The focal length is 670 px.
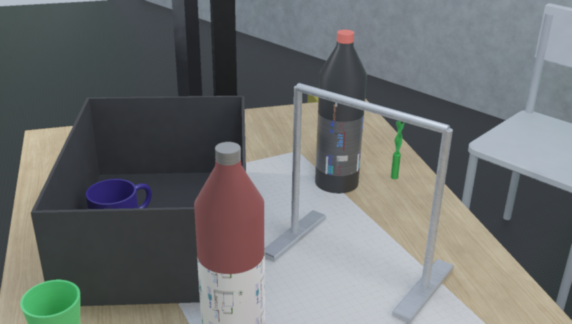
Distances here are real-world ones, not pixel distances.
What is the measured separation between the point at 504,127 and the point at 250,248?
1.688 m

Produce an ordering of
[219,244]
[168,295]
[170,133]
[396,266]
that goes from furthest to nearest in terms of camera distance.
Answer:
[170,133], [396,266], [168,295], [219,244]

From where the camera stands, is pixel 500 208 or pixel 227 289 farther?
pixel 500 208

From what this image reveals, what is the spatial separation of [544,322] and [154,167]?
777 millimetres

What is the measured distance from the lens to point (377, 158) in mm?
1441

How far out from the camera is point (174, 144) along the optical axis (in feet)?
4.366

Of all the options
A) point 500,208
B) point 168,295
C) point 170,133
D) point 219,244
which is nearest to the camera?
point 219,244

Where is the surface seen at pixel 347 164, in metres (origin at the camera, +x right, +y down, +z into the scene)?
(0.117, 0.005, 1.280)

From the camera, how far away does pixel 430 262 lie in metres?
1.018

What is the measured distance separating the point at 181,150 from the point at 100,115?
0.553 feet

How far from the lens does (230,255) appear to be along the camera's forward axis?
82.5 centimetres

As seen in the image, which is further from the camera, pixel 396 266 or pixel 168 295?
pixel 396 266

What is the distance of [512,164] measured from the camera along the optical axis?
2083 millimetres

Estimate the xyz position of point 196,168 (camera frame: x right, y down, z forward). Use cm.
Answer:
(-18.2, 1.3, 136.1)

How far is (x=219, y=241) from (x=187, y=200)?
1.543 feet

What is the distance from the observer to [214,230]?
811 mm

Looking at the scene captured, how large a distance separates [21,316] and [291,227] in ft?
1.481

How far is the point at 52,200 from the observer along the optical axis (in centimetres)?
102.0

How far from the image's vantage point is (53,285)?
3.012 feet

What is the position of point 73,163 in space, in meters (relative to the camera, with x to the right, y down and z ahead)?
(-0.364, 0.002, 1.150)

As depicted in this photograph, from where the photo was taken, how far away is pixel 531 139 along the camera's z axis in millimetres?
2225

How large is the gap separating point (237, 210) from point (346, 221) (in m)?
0.455

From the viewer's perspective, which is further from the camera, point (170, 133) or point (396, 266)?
point (170, 133)
